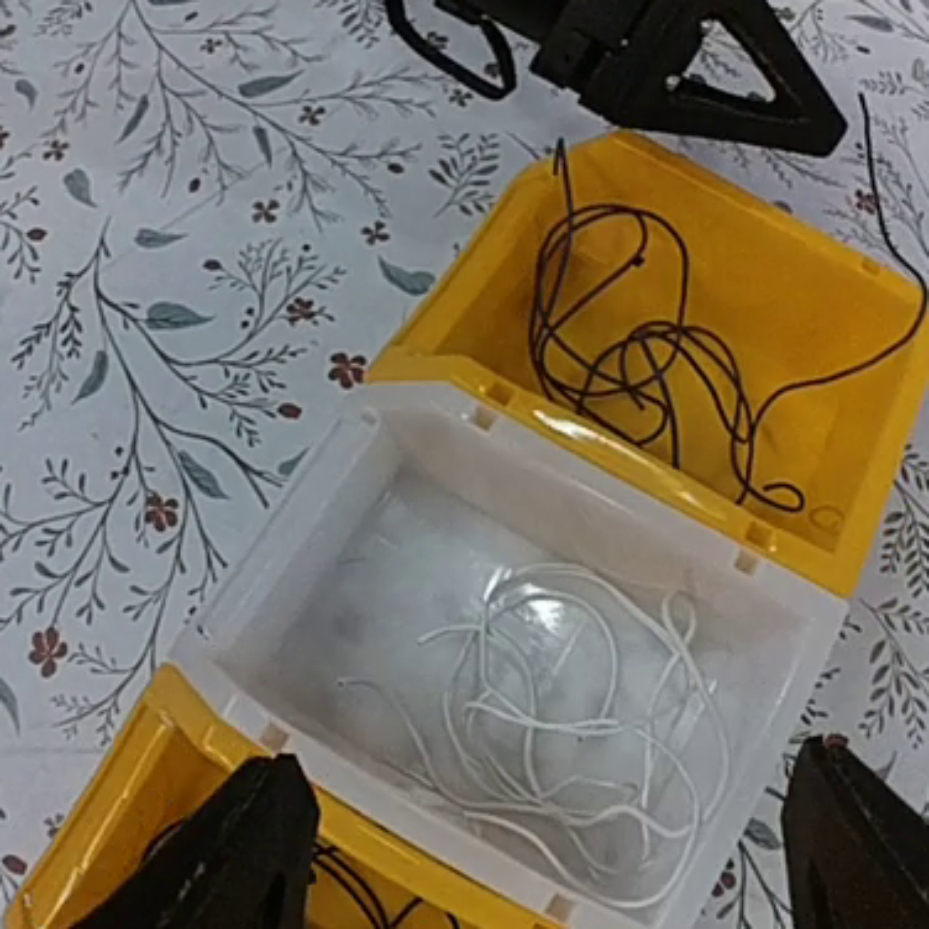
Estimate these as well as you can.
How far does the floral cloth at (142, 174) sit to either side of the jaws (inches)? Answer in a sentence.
Centering the tool tip on the floral cloth at (142, 174) calls for a sideways translation of 7.6 in left.
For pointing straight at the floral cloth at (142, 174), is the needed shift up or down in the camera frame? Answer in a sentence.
As shown by the wrist cam, the gripper reaches the floral cloth at (142, 174) in aim by moving up.
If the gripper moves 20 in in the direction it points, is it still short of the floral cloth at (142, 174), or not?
No.
